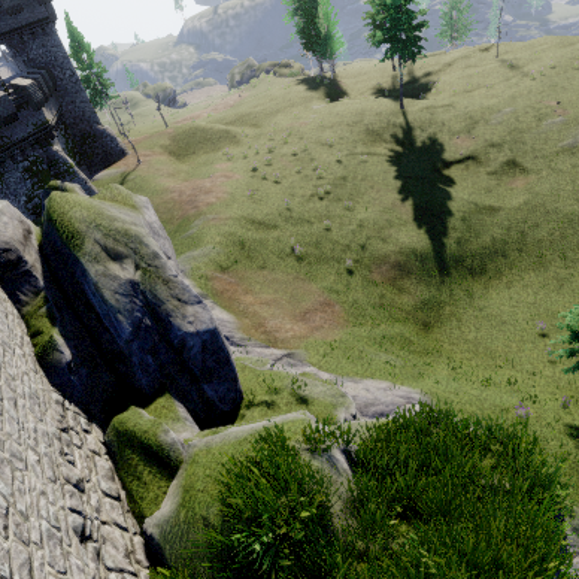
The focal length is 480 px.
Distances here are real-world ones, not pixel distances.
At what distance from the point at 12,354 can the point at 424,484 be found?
27.6ft

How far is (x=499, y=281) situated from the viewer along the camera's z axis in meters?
31.3

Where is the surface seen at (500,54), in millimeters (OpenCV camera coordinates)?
(24357, -26976, 58014)

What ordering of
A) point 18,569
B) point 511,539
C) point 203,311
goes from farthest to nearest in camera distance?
point 203,311 > point 511,539 > point 18,569

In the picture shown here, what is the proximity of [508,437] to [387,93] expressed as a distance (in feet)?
177

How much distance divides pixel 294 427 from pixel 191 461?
2.29 metres

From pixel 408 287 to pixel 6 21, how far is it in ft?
132

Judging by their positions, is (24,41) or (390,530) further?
(24,41)

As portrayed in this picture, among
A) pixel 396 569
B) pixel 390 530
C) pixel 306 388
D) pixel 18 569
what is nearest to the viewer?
pixel 18 569

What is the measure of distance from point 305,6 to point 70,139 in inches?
1363

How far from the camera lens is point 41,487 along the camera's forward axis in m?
7.14

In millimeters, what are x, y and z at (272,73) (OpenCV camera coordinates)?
(-2917, -35355, 81406)

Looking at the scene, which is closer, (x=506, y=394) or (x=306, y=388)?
(x=306, y=388)

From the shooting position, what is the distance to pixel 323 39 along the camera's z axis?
203 ft

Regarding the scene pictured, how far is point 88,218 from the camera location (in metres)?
13.3

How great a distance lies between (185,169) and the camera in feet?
150

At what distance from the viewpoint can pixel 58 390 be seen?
11.3 metres

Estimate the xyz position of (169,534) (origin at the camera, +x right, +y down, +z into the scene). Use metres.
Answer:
(-2.12, 4.34, 8.09)

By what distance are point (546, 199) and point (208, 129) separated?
1306 inches

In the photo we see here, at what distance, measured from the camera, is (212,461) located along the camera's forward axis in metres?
9.17

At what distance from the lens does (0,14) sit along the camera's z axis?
41.1m

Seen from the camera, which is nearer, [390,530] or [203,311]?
[390,530]

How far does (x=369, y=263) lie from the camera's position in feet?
105
